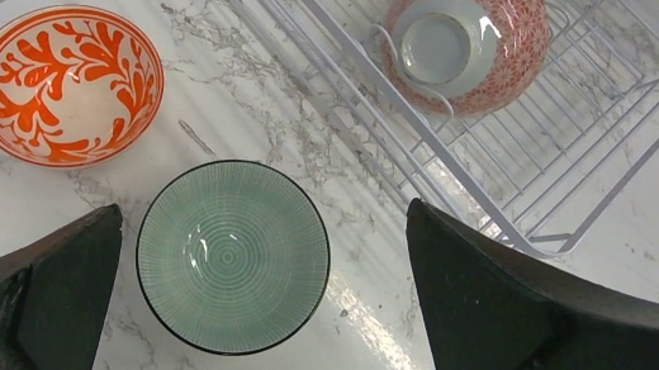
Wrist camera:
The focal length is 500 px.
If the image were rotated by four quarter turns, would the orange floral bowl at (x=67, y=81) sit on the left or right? left
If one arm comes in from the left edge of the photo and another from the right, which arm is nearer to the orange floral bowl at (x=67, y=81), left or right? left
